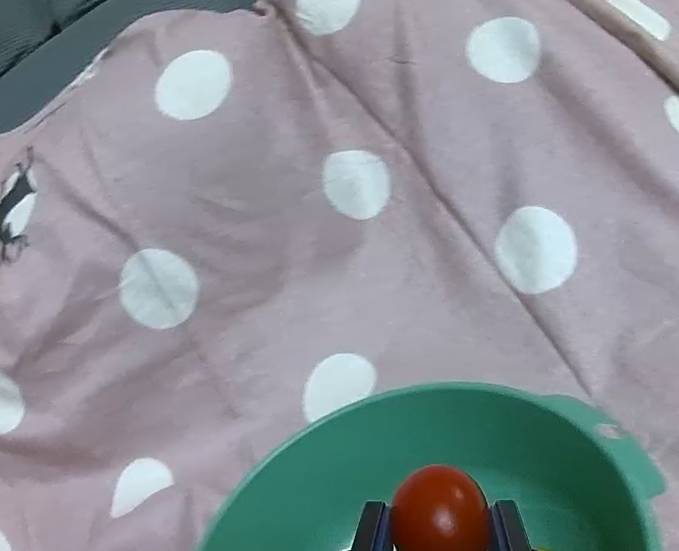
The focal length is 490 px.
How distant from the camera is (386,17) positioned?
0.417 m

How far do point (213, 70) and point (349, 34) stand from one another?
0.125 meters

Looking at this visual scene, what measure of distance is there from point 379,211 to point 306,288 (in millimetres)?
93

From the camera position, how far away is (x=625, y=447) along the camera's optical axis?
15.4 cm

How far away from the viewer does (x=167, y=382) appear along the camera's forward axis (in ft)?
1.325

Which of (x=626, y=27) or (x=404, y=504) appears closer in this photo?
(x=404, y=504)

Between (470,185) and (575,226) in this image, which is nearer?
(575,226)

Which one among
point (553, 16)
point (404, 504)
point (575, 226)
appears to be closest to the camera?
point (404, 504)

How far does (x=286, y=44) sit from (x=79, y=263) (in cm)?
27.3

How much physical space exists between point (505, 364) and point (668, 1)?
46.2 cm

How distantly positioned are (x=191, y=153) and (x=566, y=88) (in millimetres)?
308

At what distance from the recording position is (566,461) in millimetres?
185

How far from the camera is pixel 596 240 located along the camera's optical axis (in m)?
0.328

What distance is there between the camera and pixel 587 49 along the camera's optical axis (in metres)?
0.360

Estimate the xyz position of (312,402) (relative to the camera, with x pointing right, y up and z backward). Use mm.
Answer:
(-24, -104, -398)

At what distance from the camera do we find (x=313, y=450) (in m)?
0.243

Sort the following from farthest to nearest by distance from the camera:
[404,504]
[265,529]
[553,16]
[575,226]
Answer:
1. [553,16]
2. [575,226]
3. [265,529]
4. [404,504]

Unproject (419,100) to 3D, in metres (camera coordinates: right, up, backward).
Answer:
(0.062, 0.156, -0.412)

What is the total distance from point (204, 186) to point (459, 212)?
0.211m

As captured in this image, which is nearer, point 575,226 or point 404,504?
point 404,504

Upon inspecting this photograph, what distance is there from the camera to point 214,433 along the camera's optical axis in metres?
0.406

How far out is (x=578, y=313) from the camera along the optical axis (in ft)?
1.047

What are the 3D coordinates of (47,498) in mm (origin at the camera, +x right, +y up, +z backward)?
(-295, -188, -380)
